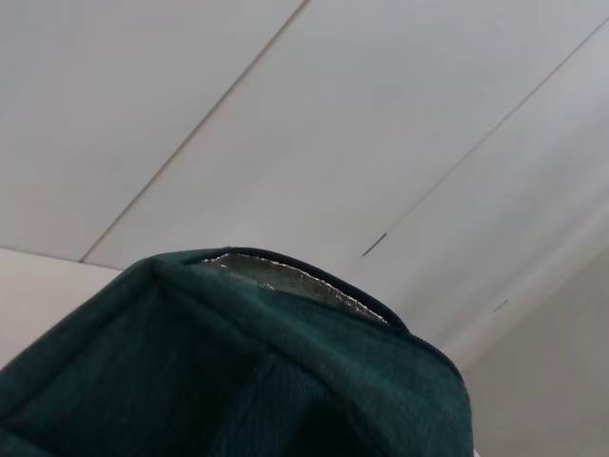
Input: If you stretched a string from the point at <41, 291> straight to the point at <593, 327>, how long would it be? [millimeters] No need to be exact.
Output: 1497 mm
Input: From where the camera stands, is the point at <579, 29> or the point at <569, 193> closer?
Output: the point at <579, 29>
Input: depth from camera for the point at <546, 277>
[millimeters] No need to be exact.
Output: 1356 mm
